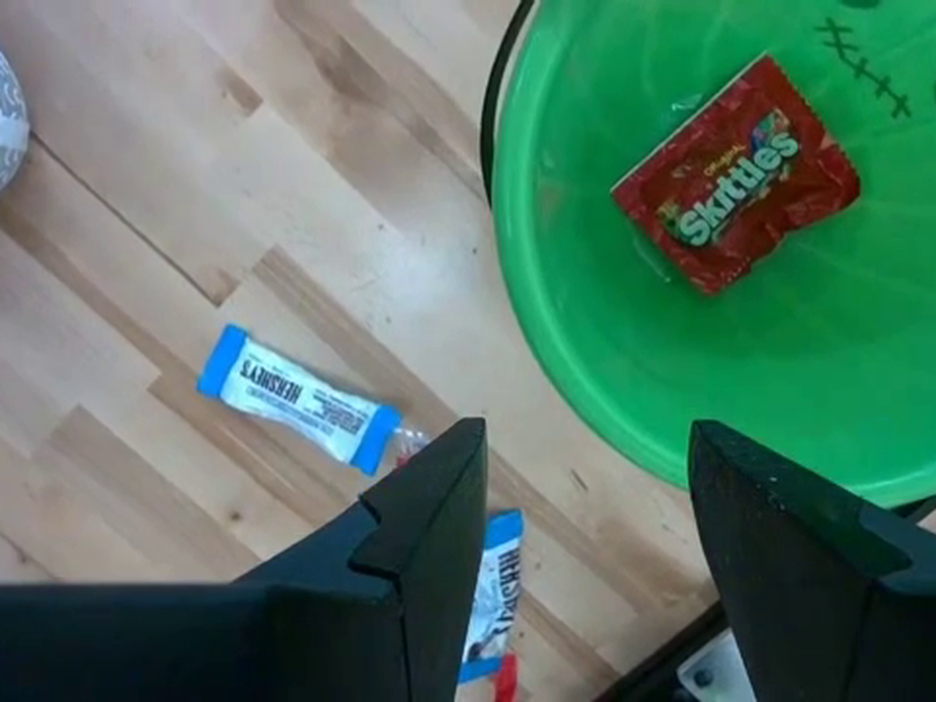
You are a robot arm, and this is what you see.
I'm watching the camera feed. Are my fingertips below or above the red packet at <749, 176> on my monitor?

In the photo, the fingertips are below the red packet at <749, 176>.

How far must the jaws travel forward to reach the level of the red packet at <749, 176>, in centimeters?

Close to 17.6 centimeters.

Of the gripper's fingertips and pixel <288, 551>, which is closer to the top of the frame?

The gripper's fingertips are closer to the top edge than pixel <288, 551>.

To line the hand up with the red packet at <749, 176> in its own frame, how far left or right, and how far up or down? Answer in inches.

Shift 2.9 inches right and 1.2 inches up.

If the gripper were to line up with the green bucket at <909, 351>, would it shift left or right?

Right for the green bucket at <909, 351>.

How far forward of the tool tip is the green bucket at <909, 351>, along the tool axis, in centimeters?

10.1 centimeters in the pointing direction.

